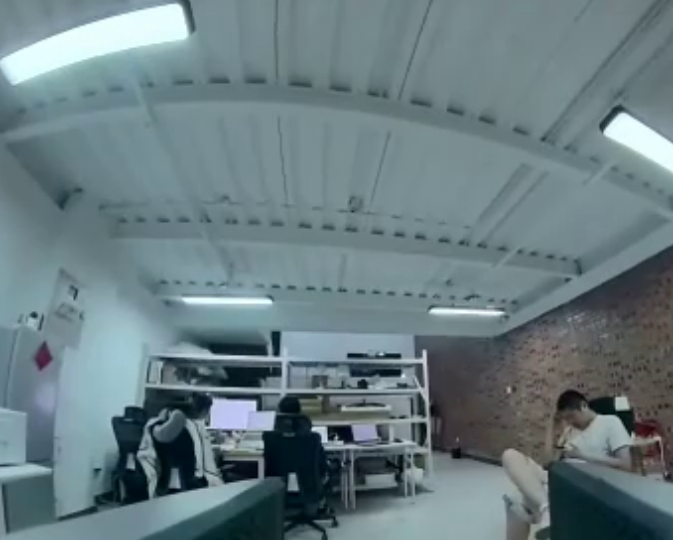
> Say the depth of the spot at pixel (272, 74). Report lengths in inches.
~67.9 inches
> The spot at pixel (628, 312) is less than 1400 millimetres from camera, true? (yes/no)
no
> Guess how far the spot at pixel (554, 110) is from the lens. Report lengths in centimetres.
~155.8 centimetres
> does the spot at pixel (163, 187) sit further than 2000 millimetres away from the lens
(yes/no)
yes
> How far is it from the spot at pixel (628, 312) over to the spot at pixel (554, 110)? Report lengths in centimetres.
~225.4 centimetres
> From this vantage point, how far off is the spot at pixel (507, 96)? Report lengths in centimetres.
~158.7 centimetres
